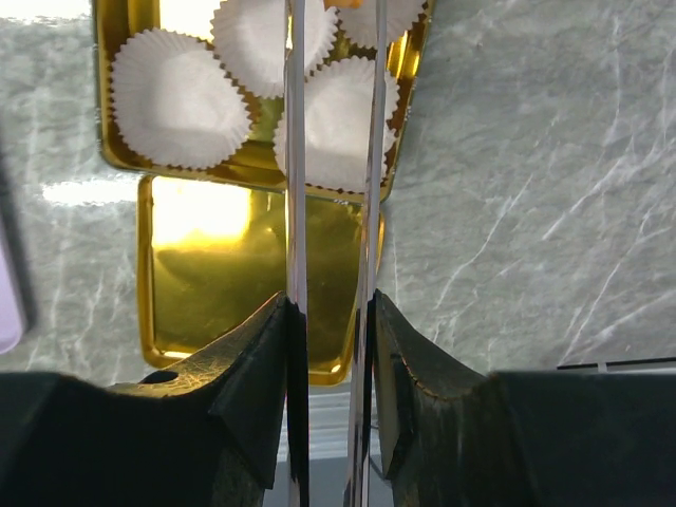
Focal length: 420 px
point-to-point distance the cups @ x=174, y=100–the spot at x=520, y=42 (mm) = 227
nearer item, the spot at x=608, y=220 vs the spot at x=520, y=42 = spot at x=520, y=42
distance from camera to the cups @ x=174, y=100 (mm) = 261
